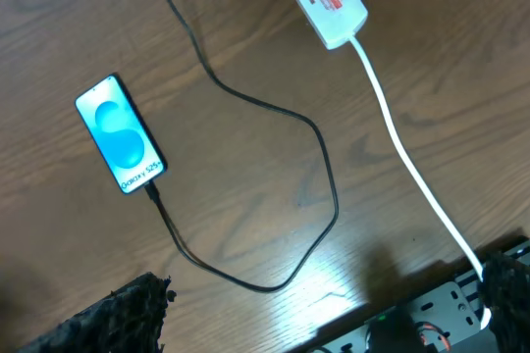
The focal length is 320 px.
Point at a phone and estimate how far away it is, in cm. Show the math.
Position in the image: (124, 141)
Edge pixels: (93, 86), (146, 181)
Size in the image = sqrt((146 - 93)**2 + (181 - 86)**2) = 109 px
Physical size ~ 15.4 cm
Distance = focal length * physical size / size in the image = 320 * 15.4 / 109 = 45.2 cm
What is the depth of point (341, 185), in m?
0.418
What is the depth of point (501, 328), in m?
0.086
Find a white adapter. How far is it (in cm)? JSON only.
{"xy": [336, 16], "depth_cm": 39.1}
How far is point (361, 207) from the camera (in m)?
0.416
